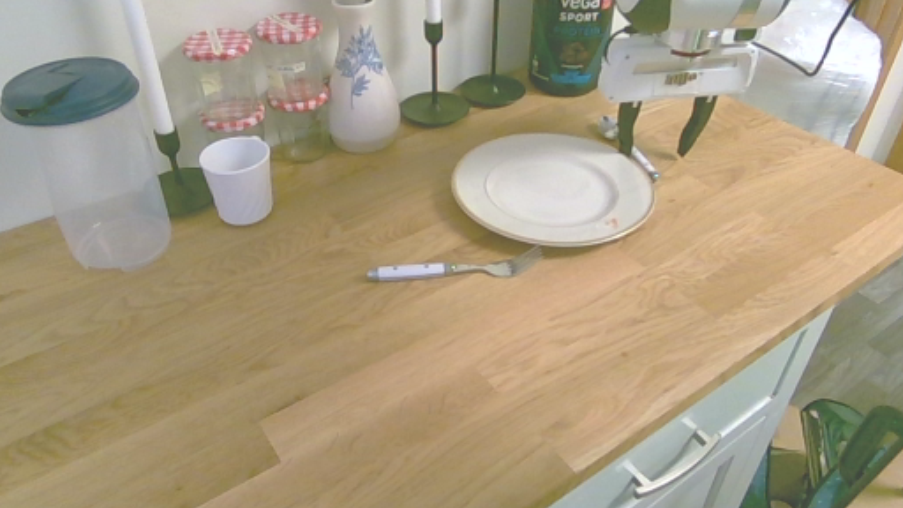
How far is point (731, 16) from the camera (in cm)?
69.9
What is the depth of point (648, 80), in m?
0.861
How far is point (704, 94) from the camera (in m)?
0.888
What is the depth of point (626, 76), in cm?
85.3
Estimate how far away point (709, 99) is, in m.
0.902
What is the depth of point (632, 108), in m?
0.892
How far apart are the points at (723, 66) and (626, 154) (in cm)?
16.1
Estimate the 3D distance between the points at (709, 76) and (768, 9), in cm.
18.2
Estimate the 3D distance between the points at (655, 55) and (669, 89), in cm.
5.6
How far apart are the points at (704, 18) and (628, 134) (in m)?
0.237
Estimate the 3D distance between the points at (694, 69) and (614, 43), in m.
0.112
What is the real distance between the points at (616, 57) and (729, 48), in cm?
13.8
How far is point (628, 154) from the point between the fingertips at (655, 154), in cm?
4.8
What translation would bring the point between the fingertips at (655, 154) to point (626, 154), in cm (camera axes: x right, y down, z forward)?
-4.5, 0.2, -2.1
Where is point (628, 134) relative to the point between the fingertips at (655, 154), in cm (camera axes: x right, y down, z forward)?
-4.9, -2.2, -4.1
